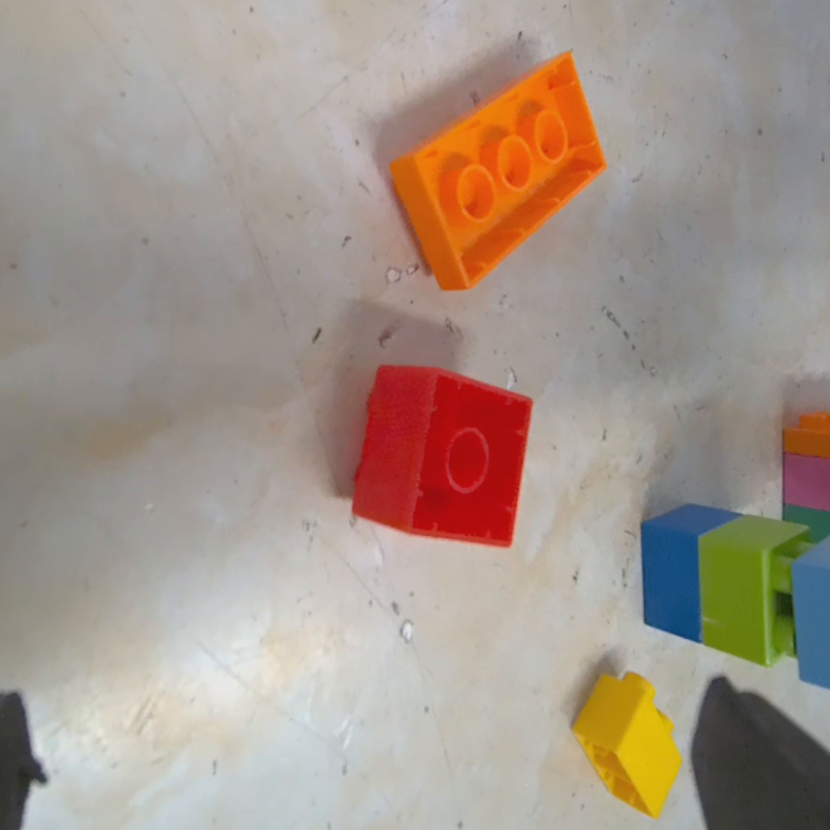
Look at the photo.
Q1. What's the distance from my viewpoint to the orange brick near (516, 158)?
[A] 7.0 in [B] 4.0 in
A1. A

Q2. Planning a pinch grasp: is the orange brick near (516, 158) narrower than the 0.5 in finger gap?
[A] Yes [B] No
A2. B

